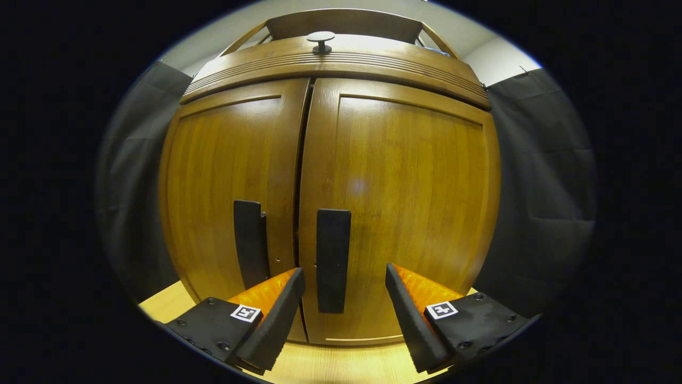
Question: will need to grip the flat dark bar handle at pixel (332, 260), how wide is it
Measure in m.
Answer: Looks like 0.031 m.

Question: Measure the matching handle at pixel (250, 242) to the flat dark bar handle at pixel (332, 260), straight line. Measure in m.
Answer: About 0.085 m.

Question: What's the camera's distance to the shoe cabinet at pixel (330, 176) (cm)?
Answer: It's 18.4 cm away.

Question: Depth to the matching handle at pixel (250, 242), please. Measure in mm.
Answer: Depth: 148 mm.

